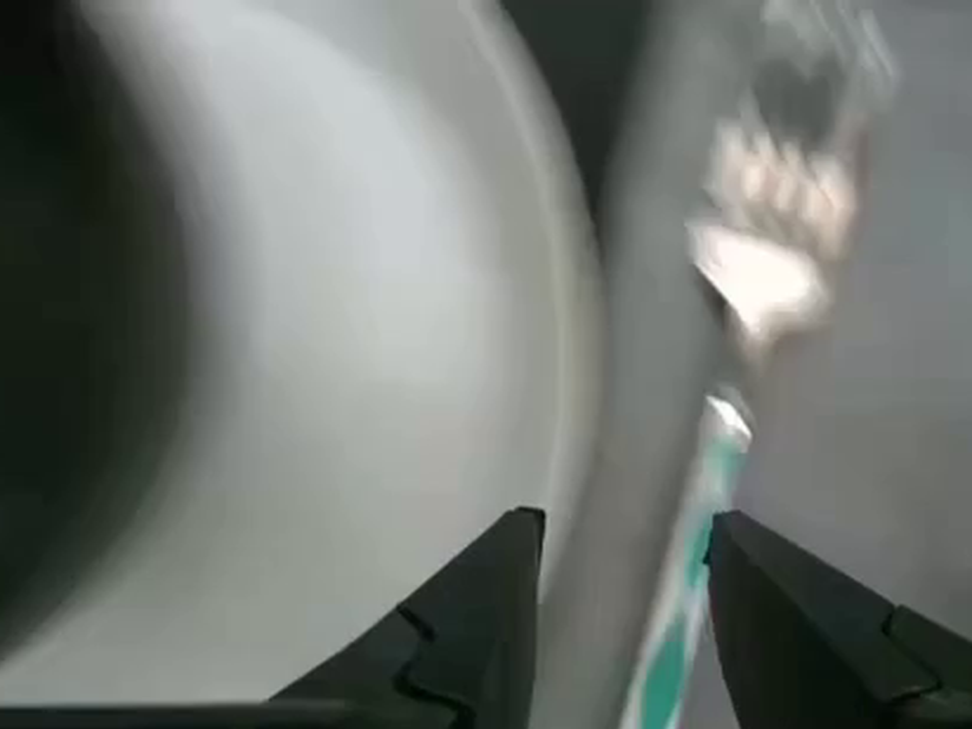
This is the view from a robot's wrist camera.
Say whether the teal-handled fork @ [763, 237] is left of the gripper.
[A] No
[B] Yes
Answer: [A]
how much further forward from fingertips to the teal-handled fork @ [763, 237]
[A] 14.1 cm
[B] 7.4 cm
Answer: [B]
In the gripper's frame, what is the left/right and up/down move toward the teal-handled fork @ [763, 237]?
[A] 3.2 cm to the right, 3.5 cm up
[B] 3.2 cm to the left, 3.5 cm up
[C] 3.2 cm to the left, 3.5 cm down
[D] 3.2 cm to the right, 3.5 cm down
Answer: [A]
